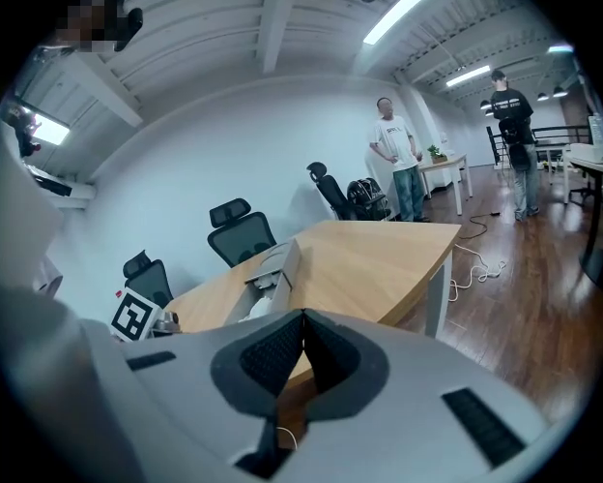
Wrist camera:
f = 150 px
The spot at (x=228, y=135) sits 1.360 meters from the camera.
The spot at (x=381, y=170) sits 2.034 meters from the camera.
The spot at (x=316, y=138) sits 1.679 meters from the camera.
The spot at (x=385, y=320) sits 0.190 meters from the camera.
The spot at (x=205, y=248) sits 1.478 meters from the camera.
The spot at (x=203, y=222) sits 1.437 meters from the camera.
